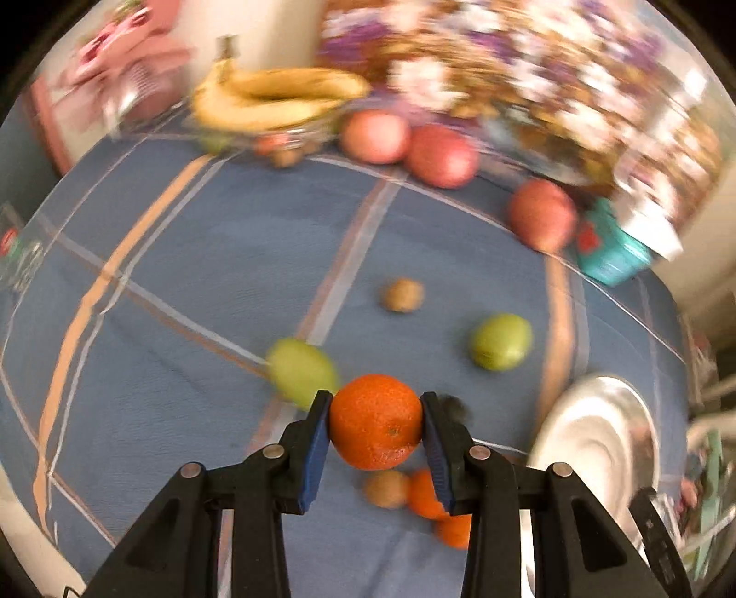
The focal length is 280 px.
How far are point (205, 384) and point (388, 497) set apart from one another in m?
0.140

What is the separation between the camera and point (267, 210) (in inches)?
9.08

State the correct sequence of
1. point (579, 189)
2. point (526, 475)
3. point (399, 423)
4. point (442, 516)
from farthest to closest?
point (579, 189)
point (442, 516)
point (399, 423)
point (526, 475)

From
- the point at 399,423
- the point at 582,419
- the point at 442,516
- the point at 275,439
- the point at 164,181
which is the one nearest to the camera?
the point at 399,423

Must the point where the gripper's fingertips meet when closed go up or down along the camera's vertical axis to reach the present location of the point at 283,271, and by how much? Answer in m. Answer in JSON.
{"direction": "up", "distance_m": 0.075}

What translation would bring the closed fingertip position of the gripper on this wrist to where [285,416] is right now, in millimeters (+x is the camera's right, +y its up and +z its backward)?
(-56, -26, -40)

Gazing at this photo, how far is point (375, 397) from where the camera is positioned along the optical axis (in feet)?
0.331

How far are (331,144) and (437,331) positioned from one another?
24.1 centimetres

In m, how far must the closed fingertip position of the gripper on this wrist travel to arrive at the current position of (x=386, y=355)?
0.069

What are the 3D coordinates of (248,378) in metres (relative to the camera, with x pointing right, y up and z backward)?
(-0.084, -0.037, -0.176)

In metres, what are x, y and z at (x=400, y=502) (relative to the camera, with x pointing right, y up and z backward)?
(0.018, -0.110, -0.148)

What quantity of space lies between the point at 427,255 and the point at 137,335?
0.253 metres

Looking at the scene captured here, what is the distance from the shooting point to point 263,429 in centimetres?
16.5

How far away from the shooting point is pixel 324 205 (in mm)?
240

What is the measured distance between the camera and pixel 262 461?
7.0 centimetres

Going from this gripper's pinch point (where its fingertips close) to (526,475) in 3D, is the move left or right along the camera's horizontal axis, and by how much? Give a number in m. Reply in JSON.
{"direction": "right", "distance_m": 0.046}

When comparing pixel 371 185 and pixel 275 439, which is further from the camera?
pixel 371 185

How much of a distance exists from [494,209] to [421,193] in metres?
0.090

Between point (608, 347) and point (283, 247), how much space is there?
34.3cm

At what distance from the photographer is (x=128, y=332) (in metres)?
0.167

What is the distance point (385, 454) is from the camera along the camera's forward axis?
0.096 m

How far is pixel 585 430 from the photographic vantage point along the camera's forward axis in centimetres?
19.6

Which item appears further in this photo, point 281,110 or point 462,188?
point 462,188

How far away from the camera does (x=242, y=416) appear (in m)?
0.165

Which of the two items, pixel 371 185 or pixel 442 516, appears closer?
pixel 442 516

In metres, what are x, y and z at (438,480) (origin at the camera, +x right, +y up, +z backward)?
(0.021, -0.049, -0.076)

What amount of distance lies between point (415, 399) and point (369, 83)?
1.137 ft
